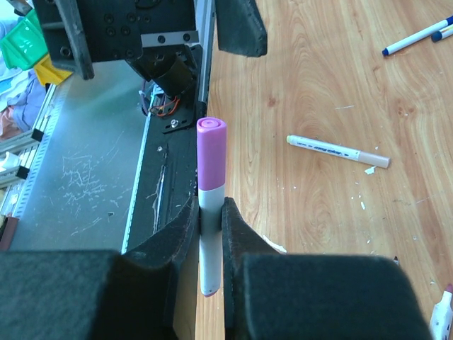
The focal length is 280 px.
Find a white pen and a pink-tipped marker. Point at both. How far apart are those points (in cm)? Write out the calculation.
White pen: pixel (312, 144), depth: about 34.5 cm
Pink-tipped marker: pixel (211, 129), depth: about 10.5 cm
Gap in the image plane: about 11.6 cm
Depth gap = 34.5 - 10.5 = 24.0 cm
Total distance = sqrt(gap in the image plane^2 + depth gap^2) = sqrt(11.6^2 + 24.0^2) = 26.7 cm
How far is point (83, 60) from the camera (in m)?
0.122
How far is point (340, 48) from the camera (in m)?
0.396
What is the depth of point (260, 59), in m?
0.465
